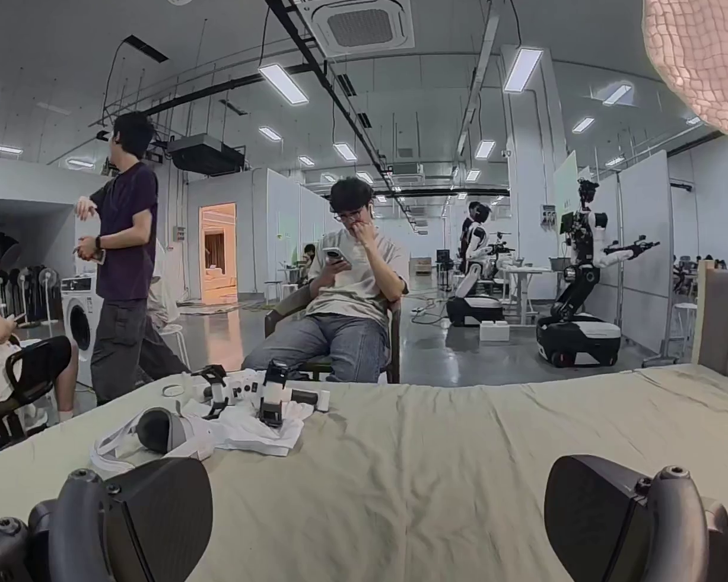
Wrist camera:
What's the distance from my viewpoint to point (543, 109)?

514 cm

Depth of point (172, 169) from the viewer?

660 cm

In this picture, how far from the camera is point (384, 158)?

798 cm

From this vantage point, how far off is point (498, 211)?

698 cm

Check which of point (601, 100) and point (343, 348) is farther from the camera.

Point (601, 100)

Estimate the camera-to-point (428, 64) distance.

559 cm

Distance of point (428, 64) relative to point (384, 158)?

275 cm

